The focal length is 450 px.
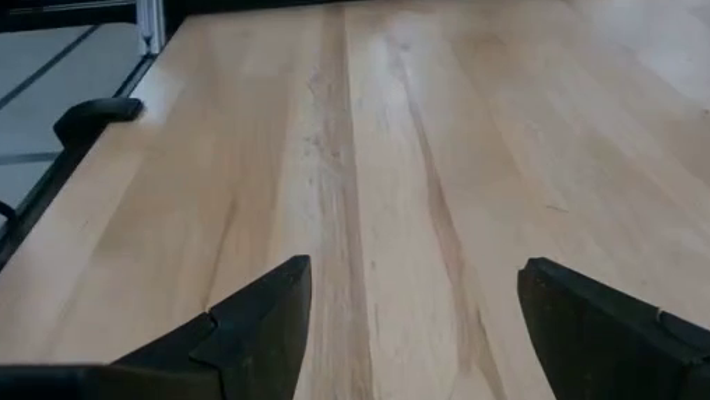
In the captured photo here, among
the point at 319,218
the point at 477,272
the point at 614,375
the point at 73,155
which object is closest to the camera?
the point at 614,375

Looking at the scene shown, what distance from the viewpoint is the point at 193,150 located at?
301 millimetres

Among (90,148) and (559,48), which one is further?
(559,48)

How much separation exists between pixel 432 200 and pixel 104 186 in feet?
0.648

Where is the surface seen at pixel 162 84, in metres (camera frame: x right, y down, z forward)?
(-0.161, -0.097, 0.383)

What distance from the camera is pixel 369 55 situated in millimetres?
399

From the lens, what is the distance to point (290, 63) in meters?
0.398

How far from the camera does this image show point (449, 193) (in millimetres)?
248

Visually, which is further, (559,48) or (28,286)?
(559,48)

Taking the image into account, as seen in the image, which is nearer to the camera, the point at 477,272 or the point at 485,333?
the point at 485,333

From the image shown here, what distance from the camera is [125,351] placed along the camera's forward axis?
7.41 inches

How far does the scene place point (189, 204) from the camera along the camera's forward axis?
0.259 meters

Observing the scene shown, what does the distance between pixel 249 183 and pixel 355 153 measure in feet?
0.221

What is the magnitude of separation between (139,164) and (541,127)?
0.261 m

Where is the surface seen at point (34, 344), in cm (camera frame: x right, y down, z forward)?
(-13.5, 6.1, 19.4)

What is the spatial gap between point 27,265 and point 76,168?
8.5 cm

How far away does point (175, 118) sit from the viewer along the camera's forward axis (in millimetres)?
337

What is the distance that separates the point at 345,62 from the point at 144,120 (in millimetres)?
168

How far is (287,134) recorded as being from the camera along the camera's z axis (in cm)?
30.8

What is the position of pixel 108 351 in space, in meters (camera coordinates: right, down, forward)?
(-0.101, 0.062, 0.189)

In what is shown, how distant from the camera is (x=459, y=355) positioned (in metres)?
0.174

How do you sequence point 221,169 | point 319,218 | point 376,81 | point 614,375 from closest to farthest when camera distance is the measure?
point 614,375, point 319,218, point 221,169, point 376,81

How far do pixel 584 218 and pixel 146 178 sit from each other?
0.252 meters
